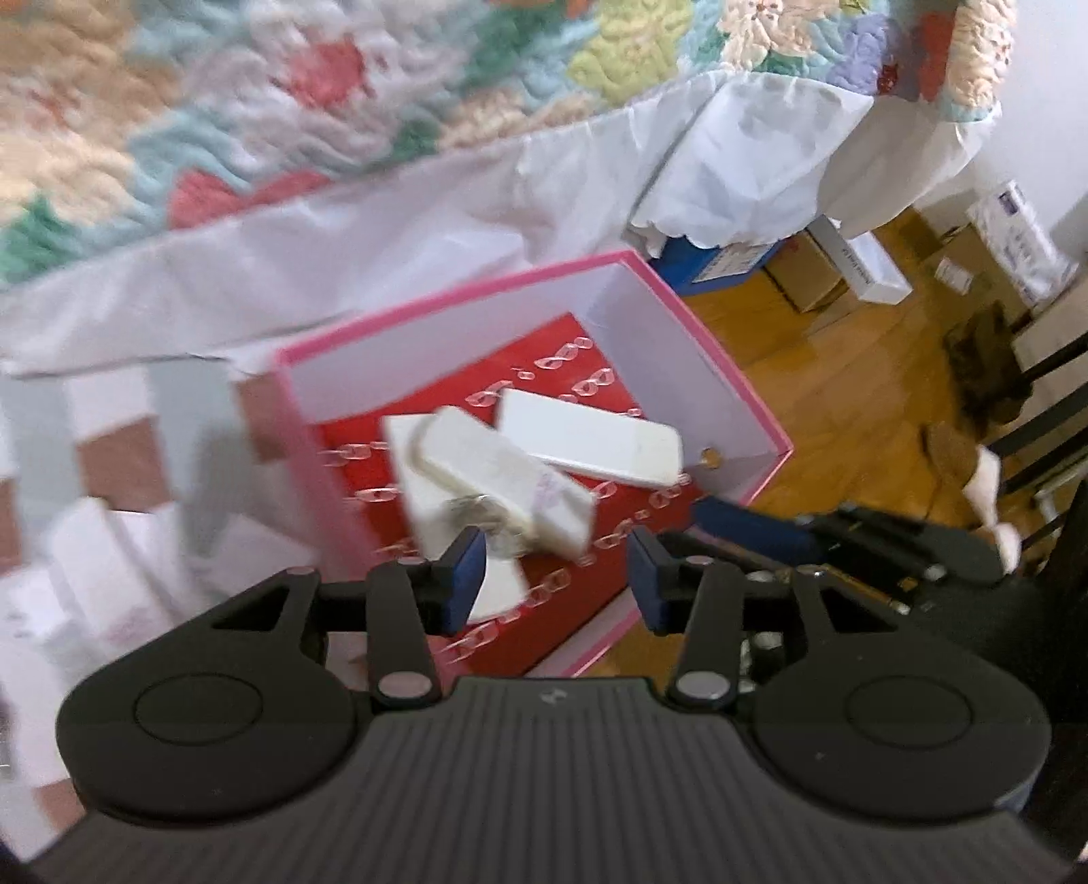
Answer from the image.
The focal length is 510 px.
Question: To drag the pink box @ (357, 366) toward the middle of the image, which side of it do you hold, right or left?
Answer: right

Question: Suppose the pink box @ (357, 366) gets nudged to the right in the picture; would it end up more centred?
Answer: yes

